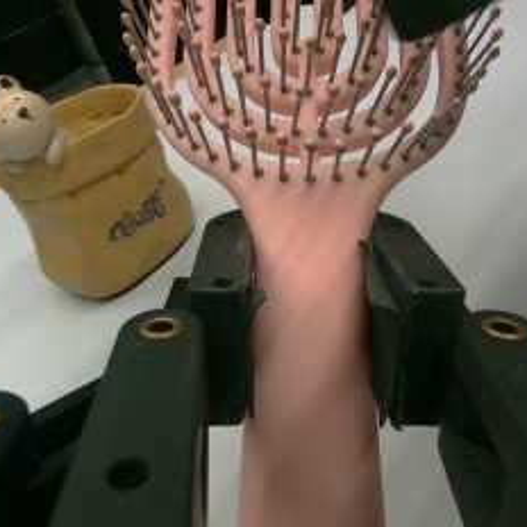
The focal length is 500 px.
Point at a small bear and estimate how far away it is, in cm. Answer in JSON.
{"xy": [17, 135], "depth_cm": 18.6}
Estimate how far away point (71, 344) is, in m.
0.230
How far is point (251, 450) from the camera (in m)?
0.091
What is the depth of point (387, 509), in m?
0.144
